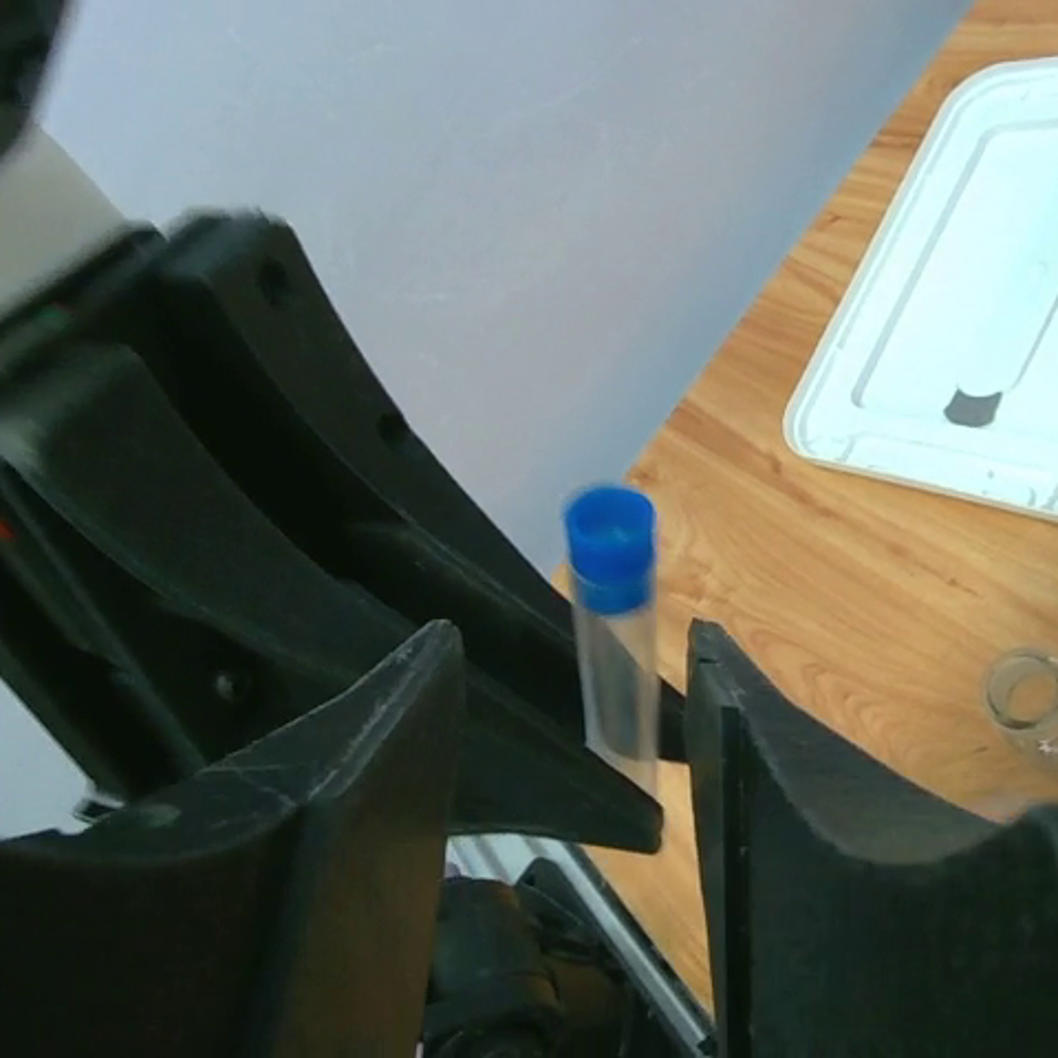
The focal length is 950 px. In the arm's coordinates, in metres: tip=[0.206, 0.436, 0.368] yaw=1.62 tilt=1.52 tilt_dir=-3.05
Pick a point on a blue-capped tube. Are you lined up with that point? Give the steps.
Blue-capped tube: pixel (611, 512)
Spot straight below the gripper: (592, 658)
Gap right in the image ≈ 0.019 m
Gap up in the image ≈ 0.009 m
Image right, in the arm's axes = (cos(yaw), sin(yaw)) = (cos(1.62), sin(1.62)) = (-0.049, 0.999)
Image up, in the arm's axes = (-sin(yaw), cos(yaw)) = (-0.999, -0.049)
Move = gap right × image right + gap up × image up = 0.019 × (-0.049, 0.999) + 0.009 × (-0.999, -0.049) = (-0.010, 0.019) m
Goal = tip + move = (0.206, 0.436) + (-0.010, 0.019) = (0.196, 0.455) m
Distance to move = √((-0.010)² + 0.019²) = 0.021 m
Lined up (within 0.02 m)? 0.021 ≥ 0.02, so no
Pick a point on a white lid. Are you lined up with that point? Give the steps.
White lid: pixel (981, 395)
Spot straight below the gripper: (592, 658)
Gap right in the image ≈ 0.014 m
Gap up in the image ≈ 0.299 m
Image right, in the arm's axes = (cos(yaw), sin(yaw)) = (cos(1.62), sin(1.62)) = (-0.049, 0.999)
Image up, in the arm's axes = (-sin(yaw), cos(yaw)) = (-0.999, -0.049)
Move = gap right × image right + gap up × image up = 0.014 × (-0.049, 0.999) + 0.299 × (-0.999, -0.049) = (-0.299, -0.001) m
Goal = tip + move = (0.206, 0.436) + (-0.299, -0.001) = (-0.093, 0.435) m
Distance to move = √((-0.299)² + (-0.001)²) = 0.299 m
Lined up (within 0.02 m)? 0.299 ≥ 0.02, so no
